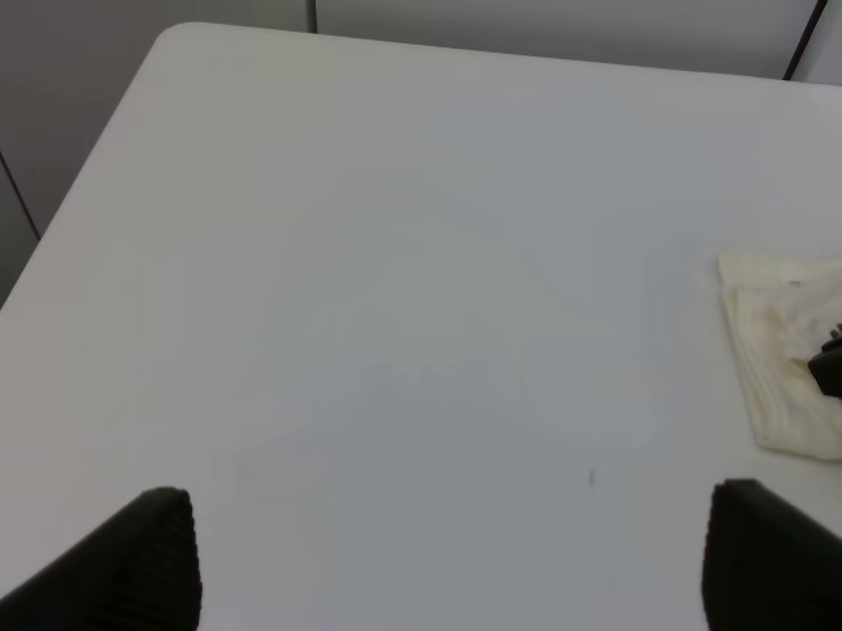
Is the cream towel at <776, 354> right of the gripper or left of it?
right
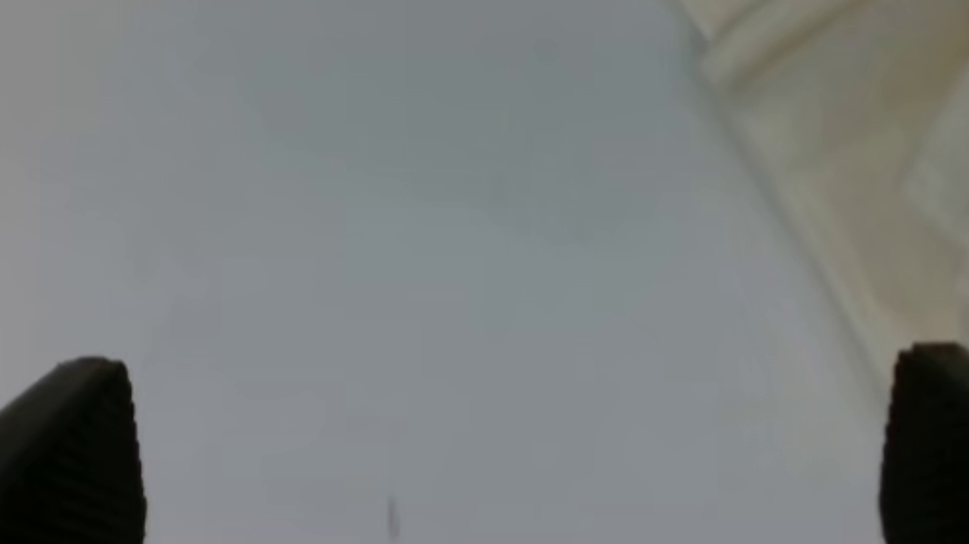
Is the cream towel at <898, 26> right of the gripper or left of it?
right
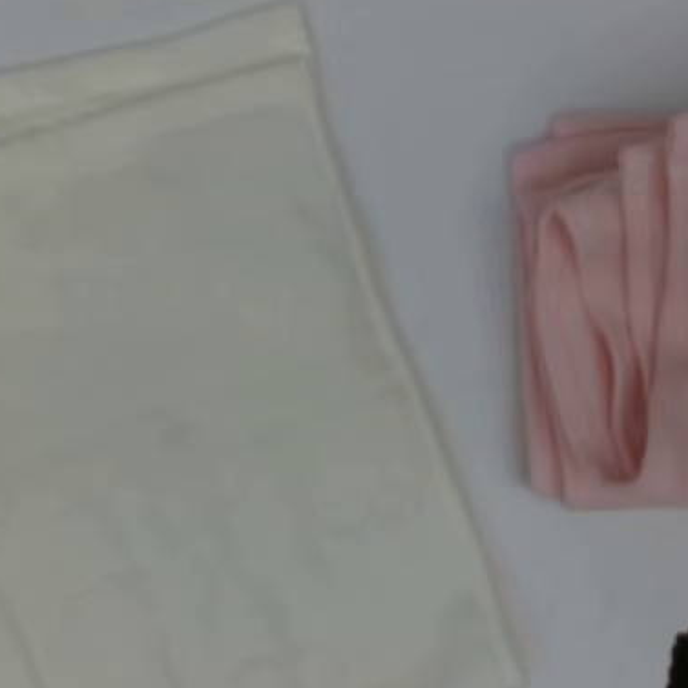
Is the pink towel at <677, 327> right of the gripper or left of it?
right
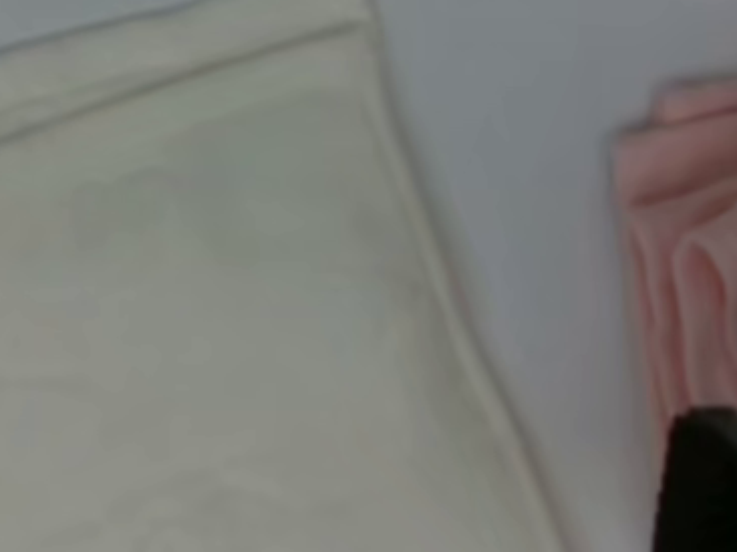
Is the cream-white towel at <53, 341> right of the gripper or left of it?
left
